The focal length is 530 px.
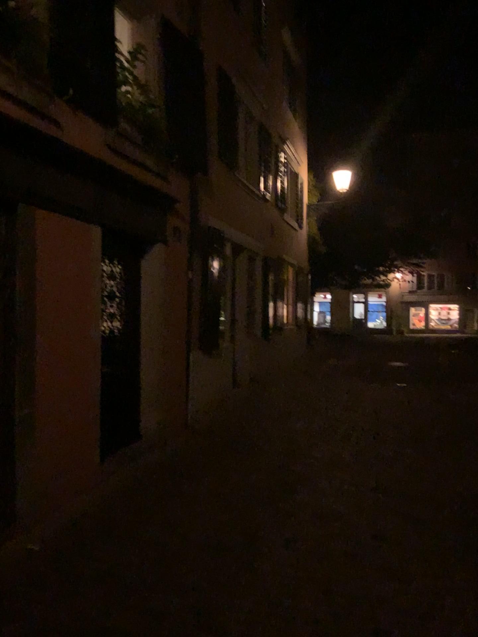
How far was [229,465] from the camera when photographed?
15.4 feet

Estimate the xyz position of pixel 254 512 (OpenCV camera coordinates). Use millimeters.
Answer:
(111, 1406, 3715)

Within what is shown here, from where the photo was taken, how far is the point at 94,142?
4203mm

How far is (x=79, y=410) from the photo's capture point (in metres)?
4.10

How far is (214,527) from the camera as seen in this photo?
3.49 m

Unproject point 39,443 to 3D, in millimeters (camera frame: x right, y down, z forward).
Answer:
(-1357, 900, 3641)

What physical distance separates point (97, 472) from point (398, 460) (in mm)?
2631

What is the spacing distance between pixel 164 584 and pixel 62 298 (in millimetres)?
2067

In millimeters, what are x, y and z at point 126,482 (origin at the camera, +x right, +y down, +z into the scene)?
(-878, 1354, 4203)

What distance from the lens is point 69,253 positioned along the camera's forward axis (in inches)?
156

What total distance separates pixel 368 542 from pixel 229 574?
90 centimetres

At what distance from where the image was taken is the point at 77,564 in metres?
3.00

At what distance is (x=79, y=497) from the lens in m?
3.92

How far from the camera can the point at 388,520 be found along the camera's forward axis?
3.55 m

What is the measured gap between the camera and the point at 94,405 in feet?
14.1

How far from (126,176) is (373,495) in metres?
3.33

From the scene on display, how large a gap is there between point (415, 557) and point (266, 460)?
1.93 m
